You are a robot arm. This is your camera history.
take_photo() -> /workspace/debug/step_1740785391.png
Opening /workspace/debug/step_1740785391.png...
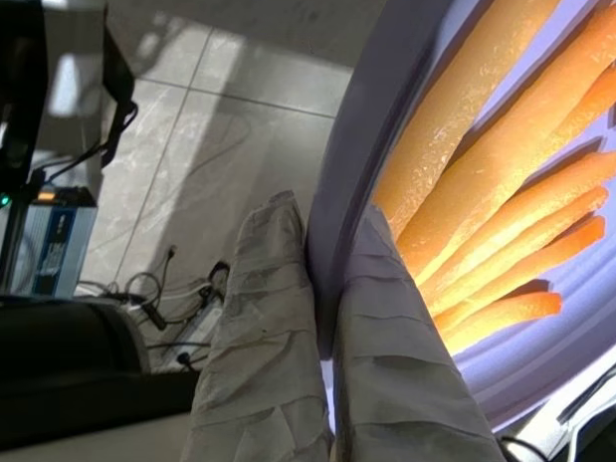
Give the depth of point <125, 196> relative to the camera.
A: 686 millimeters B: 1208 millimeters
B

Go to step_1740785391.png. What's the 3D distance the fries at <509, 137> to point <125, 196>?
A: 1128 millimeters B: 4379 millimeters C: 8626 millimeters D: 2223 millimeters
A

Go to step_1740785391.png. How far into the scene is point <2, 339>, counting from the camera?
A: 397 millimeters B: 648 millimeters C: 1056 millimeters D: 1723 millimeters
A

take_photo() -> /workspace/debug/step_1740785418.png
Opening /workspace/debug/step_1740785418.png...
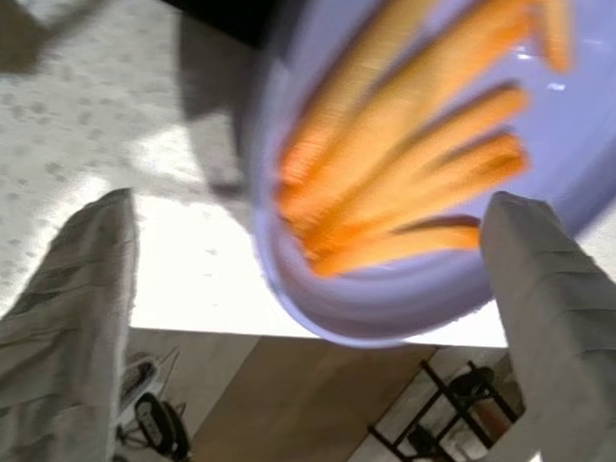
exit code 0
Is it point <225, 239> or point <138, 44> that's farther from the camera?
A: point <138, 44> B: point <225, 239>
B

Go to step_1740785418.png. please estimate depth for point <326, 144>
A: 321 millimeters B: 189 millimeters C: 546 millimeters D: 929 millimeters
B

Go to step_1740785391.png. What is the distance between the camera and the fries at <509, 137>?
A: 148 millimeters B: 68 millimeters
A

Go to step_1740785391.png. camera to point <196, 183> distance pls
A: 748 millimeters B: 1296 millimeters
B

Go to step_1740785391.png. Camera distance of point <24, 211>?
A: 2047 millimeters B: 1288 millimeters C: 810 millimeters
C

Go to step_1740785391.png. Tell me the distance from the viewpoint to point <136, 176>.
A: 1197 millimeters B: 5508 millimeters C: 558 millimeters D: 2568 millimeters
A

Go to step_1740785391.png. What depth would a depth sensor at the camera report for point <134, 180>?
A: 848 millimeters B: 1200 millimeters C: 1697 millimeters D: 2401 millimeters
B

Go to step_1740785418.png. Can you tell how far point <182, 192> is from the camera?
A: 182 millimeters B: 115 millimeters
A

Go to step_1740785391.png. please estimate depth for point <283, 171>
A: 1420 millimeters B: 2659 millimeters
A

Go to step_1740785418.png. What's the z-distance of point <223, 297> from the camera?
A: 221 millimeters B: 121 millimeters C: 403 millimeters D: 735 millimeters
A

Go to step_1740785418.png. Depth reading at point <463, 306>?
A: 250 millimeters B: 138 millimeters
A

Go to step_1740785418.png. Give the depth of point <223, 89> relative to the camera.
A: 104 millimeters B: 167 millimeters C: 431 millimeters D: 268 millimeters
B

